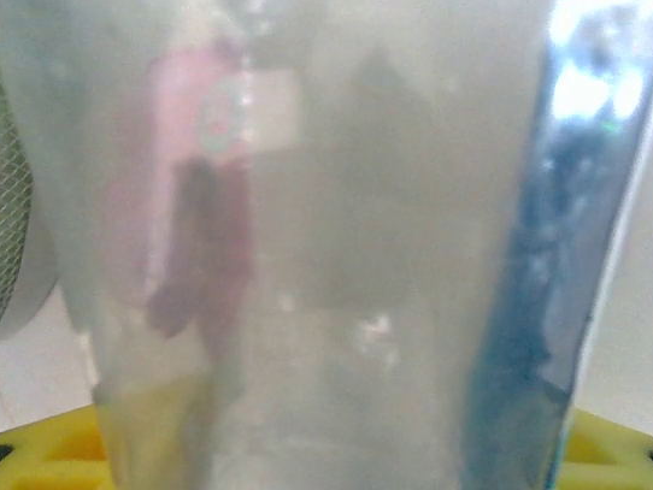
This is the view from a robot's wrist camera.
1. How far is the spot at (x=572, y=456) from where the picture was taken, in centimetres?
Somewhere near 6.4 centimetres.
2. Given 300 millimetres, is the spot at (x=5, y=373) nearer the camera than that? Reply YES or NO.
YES
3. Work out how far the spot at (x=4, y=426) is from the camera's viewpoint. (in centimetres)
About 18.6 centimetres.
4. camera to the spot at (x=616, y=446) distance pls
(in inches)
2.6 inches from the camera.
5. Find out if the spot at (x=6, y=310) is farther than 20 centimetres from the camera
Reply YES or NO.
NO
